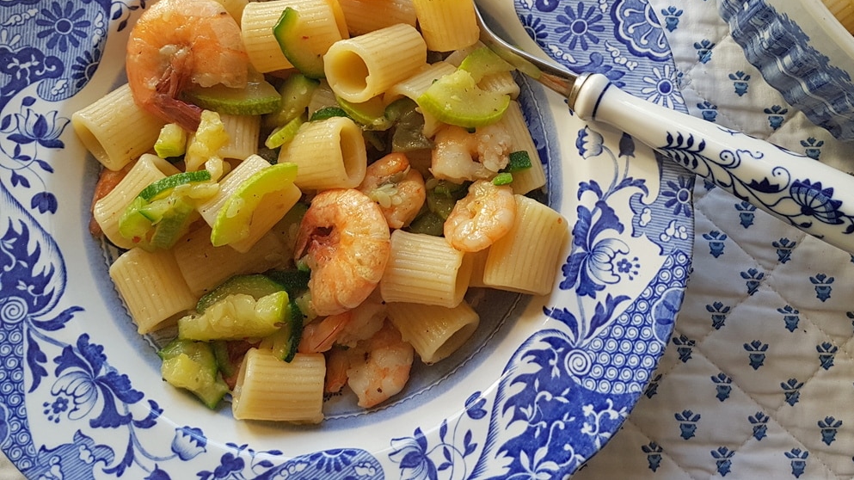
Find the depth of the sliced courgette at pixel (237,318).
Answer: Approx. 33.4 cm
Find the depth of the point at (505,366).
Answer: Approx. 33.2 cm
Find the depth of the shrimp tail at pixel (174,101).
Answer: Approx. 34.5 cm
Find the depth of the rigatoni pasta tube at pixel (225,259).
Answer: Approx. 34.7 cm
Find the depth of the silver fork.
Answer: Approx. 32.1 cm
Find the depth of the point at (576,58).
Answer: Approx. 35.0 cm
distance from camera to the point at (426,324)?
Answer: Approx. 34.3 cm
